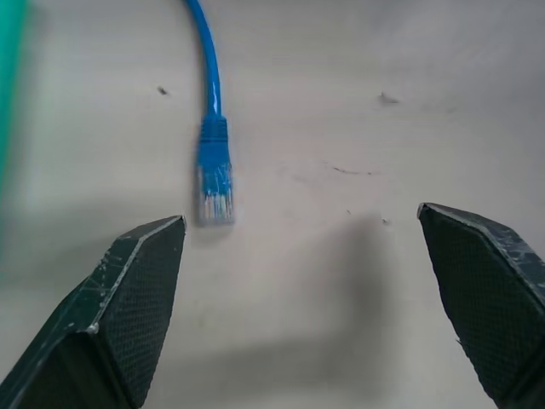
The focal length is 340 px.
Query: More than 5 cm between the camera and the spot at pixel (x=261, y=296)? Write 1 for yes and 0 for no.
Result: 1
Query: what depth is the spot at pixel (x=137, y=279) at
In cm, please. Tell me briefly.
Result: Looking through the camera, the spot at pixel (x=137, y=279) is about 6.9 cm away.
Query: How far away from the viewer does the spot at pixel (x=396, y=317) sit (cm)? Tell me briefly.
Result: The z-distance from the camera to the spot at pixel (x=396, y=317) is 10.1 cm.
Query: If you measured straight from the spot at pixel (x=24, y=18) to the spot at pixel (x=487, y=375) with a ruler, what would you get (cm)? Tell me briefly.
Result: Going straight from the spot at pixel (x=24, y=18) to the spot at pixel (x=487, y=375) covers 18.0 cm.
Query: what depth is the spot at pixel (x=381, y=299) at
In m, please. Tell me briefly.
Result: Looking through the camera, the spot at pixel (x=381, y=299) is about 0.104 m away.
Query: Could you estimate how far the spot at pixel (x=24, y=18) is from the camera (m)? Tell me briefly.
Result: From where the picture was taken, the spot at pixel (x=24, y=18) is about 0.123 m away.
